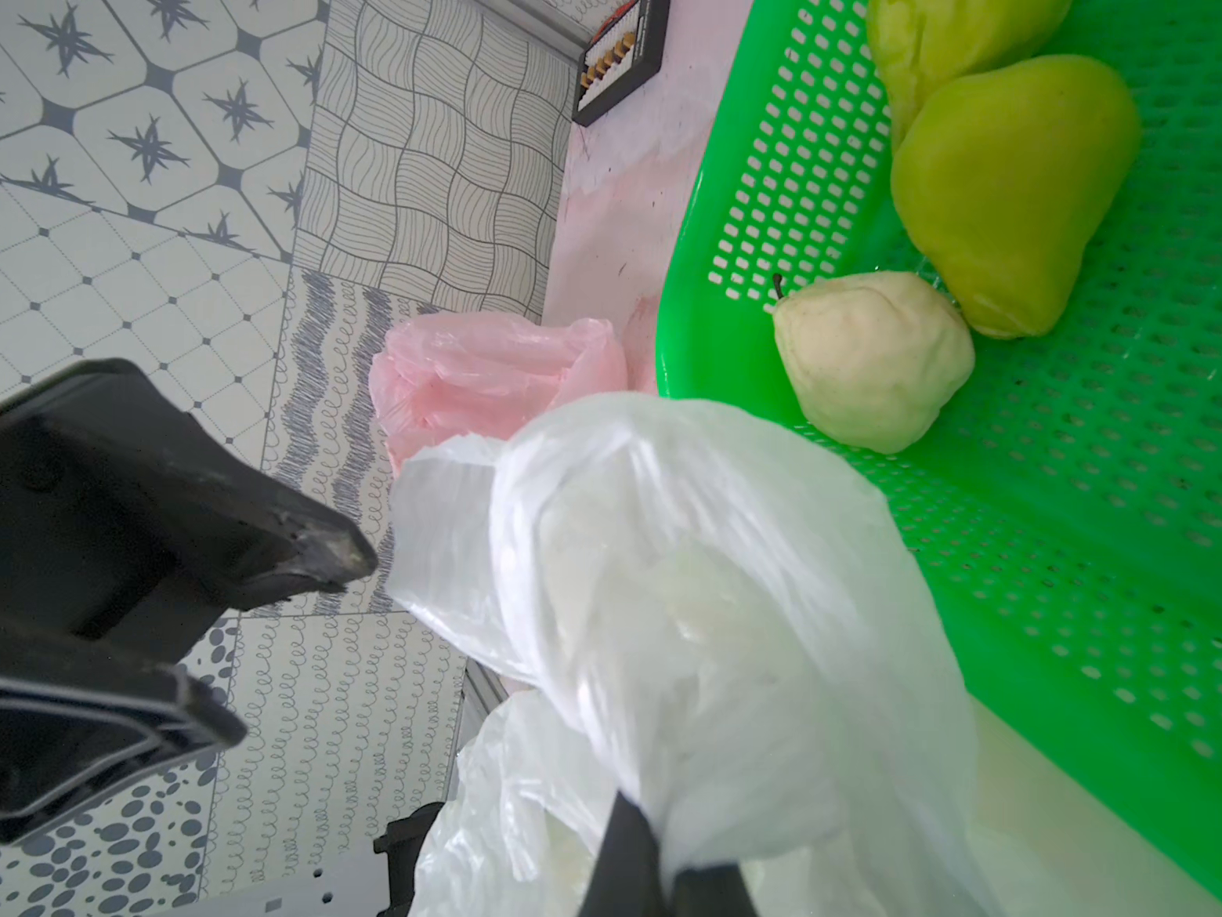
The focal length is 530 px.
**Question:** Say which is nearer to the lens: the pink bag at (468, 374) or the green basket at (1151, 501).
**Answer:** Looks like the green basket.

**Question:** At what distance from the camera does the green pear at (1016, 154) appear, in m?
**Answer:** Maybe 0.170 metres.

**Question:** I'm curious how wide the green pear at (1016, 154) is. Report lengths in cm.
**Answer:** The green pear at (1016, 154): about 7.0 centimetres.

